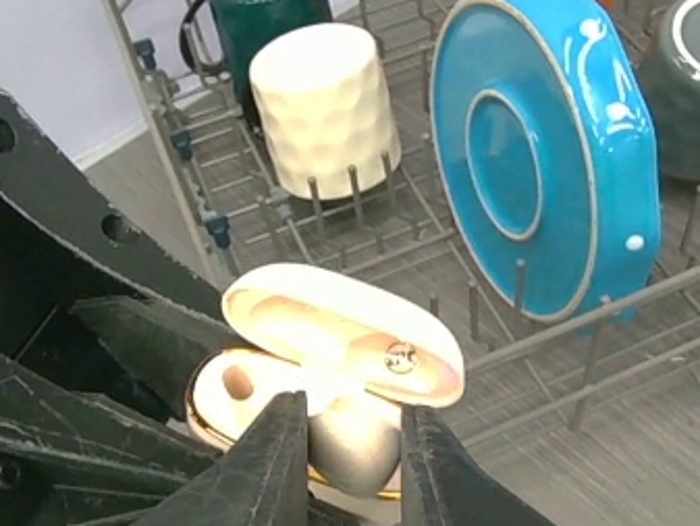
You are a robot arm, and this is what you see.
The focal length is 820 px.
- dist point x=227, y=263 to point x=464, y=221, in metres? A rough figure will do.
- 0.16 metres
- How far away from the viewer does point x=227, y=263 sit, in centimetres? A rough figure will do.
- 54 centimetres
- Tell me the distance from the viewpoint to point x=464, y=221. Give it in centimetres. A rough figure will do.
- 50 centimetres
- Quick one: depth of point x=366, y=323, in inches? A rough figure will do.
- 7 inches
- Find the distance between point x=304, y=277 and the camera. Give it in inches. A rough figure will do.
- 6 inches
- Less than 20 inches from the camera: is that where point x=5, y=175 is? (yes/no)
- yes
